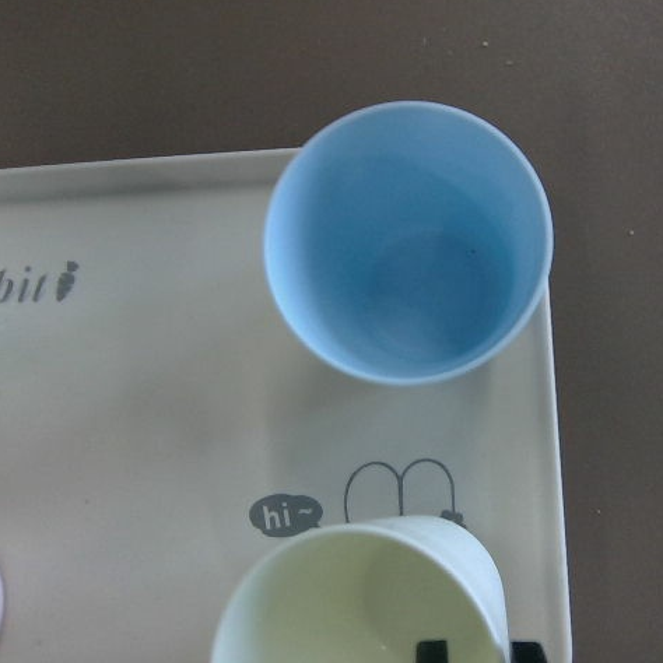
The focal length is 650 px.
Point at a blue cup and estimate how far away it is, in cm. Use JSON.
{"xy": [410, 221], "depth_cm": 24.4}
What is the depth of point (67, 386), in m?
0.262
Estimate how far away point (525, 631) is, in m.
0.235
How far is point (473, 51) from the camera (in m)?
0.265
